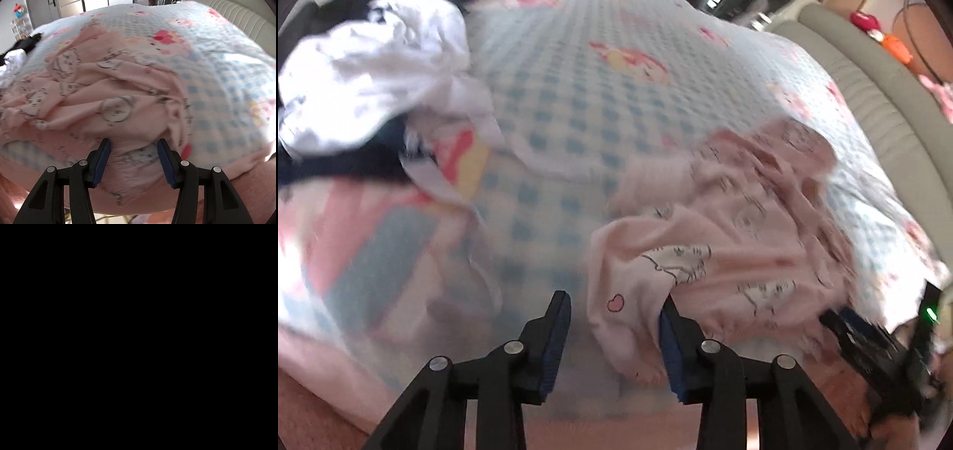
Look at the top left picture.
Prompt: Camera distance of the pink pyjama garment @ (115,94) (mm)? A rough figure will do.
Response: 115 mm

Prompt: Camera distance of the bed @ (226,68) (mm)? A rough figure will do.
Response: 195 mm

Prompt: Camera distance of the spot at pixel (168,34) (mm)? A rough figure will do.
Response: 297 mm

